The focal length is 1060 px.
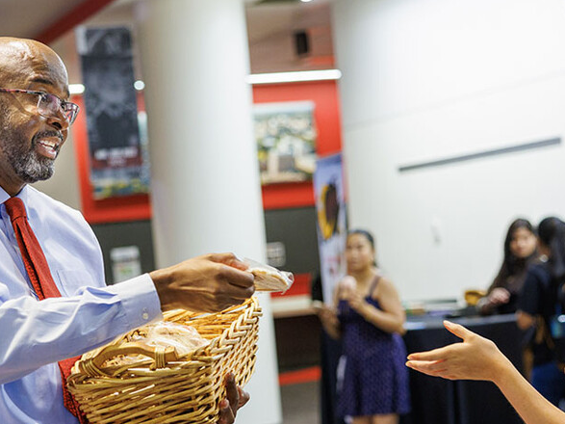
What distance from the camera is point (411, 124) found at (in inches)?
332

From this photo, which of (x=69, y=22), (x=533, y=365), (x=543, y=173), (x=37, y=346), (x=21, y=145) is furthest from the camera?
(x=69, y=22)

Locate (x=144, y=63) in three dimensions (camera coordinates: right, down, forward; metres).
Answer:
(-1.08, -1.17, 8.33)

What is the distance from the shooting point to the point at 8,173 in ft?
6.72

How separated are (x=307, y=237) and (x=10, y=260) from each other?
12442mm

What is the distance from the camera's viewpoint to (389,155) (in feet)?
28.8

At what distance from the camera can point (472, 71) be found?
7710 mm

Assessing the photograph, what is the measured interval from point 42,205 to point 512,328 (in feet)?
13.6

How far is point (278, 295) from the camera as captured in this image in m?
13.2

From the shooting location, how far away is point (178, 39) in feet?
26.8

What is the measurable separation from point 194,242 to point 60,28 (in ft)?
9.68

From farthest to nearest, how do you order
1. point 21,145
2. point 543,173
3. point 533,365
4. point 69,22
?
point 69,22 → point 543,173 → point 533,365 → point 21,145

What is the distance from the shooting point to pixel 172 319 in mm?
2045

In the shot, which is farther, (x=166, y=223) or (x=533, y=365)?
(x=166, y=223)

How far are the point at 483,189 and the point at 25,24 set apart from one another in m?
4.85

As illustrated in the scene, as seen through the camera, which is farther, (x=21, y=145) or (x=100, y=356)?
(x=21, y=145)

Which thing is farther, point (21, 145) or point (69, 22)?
point (69, 22)

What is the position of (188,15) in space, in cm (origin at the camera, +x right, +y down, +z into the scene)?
(-73, -150, 818)

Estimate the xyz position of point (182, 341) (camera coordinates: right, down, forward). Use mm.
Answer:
(-164, 213, 1724)

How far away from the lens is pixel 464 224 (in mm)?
7906

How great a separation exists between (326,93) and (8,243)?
12715 mm

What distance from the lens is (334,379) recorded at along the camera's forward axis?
6.25m

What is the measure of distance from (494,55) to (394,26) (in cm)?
122
